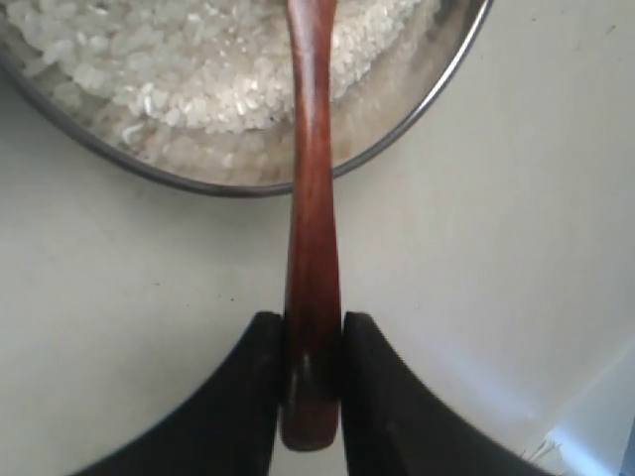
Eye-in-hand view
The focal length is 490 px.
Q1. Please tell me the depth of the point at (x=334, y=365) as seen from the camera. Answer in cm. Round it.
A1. 11 cm

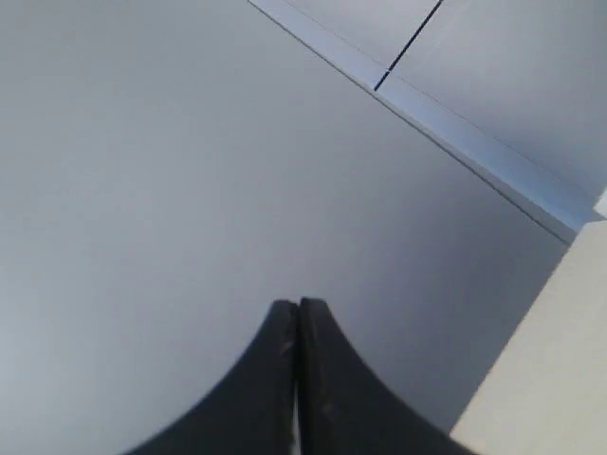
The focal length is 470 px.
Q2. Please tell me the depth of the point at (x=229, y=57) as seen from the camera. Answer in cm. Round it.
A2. 104 cm

